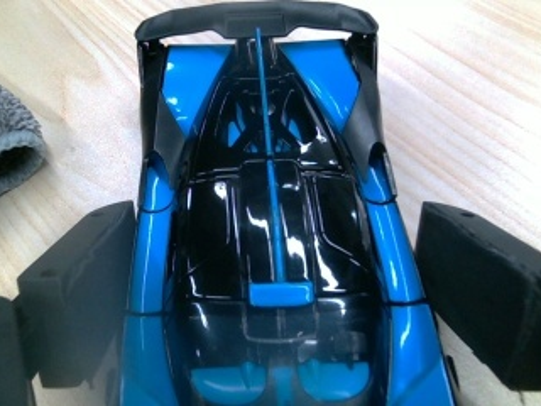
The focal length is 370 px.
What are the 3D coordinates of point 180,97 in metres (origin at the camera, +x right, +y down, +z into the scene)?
(-0.021, -0.025, 0.085)

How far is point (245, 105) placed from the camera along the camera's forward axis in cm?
8.5

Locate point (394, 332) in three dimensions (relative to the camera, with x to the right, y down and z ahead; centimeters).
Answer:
(2.2, 2.3, 6.8)

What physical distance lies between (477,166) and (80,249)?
4.70 inches

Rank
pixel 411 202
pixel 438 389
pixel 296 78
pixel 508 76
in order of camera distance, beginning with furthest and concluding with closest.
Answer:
pixel 508 76 → pixel 411 202 → pixel 296 78 → pixel 438 389

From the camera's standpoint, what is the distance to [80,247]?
0.07m

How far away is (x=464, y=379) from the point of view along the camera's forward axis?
89mm

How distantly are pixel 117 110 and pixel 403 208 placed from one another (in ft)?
0.34

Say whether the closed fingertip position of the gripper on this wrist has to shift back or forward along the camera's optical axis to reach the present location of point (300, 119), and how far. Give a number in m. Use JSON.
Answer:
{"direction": "back", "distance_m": 0.029}

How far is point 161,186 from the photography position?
0.252 ft

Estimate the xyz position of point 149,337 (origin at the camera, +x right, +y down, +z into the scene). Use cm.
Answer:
(-2.2, 2.5, 6.5)

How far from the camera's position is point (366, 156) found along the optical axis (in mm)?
81

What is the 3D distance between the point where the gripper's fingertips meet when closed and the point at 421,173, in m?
0.05

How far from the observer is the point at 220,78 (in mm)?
88

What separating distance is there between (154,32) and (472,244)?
8.6 cm

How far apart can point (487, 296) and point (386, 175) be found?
30 mm

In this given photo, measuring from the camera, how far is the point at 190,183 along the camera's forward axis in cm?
7.7

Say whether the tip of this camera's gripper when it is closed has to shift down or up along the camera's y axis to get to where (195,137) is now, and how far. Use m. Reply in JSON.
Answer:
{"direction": "up", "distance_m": 0.021}

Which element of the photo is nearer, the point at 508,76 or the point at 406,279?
the point at 406,279

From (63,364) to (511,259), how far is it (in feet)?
0.25

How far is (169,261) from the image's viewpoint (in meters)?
0.07

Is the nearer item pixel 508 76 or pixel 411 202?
pixel 411 202

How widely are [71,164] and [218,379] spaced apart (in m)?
0.09

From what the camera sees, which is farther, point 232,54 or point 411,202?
point 411,202

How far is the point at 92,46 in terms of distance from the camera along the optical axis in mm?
144

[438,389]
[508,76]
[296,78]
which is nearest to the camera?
[438,389]

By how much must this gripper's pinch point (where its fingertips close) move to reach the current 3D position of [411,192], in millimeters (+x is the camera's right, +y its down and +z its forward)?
(43, -10, 5)
